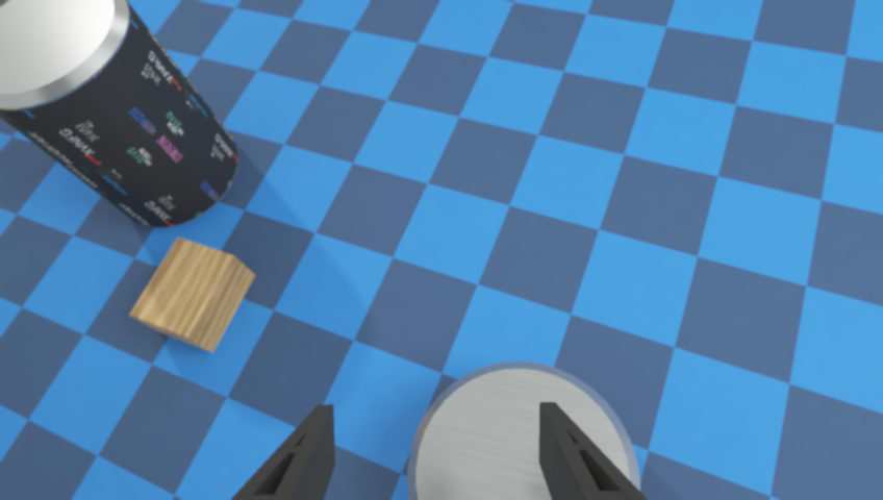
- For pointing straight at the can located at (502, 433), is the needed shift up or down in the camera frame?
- down
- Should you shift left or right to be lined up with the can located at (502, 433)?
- right
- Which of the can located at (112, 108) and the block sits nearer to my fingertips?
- the block
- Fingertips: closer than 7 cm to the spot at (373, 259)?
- no
